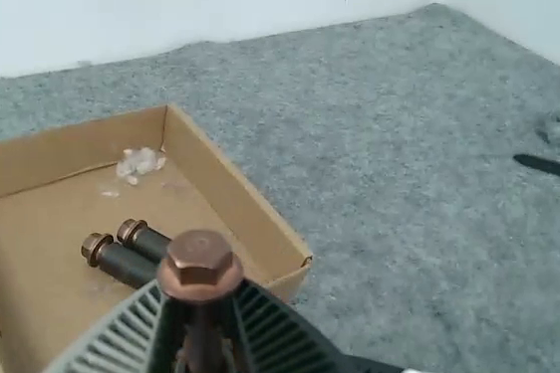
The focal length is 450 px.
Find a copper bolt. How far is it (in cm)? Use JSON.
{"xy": [96, 240], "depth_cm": 25.6}
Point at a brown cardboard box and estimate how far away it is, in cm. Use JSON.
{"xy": [18, 202], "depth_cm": 29.1}
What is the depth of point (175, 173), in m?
0.323
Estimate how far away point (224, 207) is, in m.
0.295
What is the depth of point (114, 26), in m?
0.402
